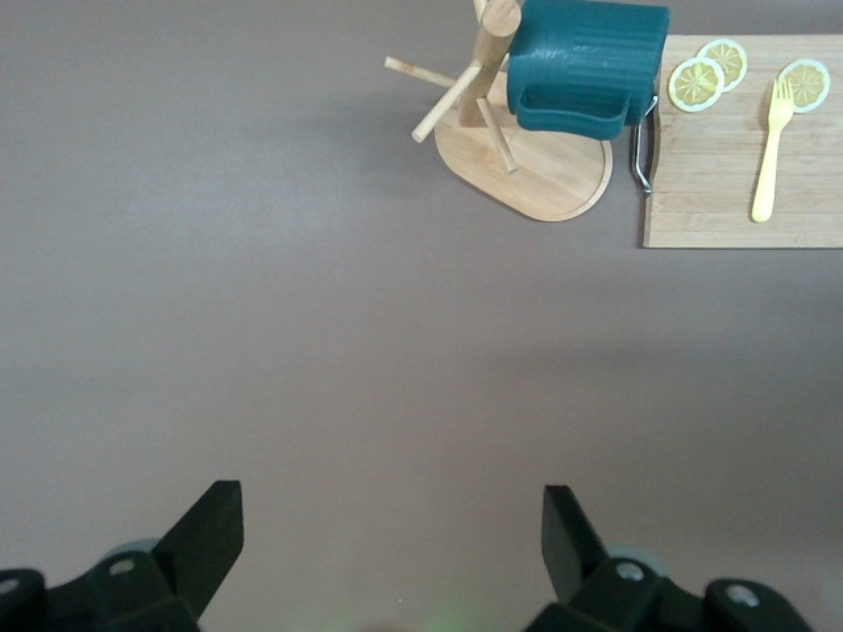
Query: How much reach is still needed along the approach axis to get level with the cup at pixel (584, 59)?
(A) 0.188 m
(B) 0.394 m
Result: (A)
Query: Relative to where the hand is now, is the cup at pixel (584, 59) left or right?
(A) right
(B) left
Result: (A)
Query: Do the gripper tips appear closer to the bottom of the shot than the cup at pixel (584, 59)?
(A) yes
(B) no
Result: (A)
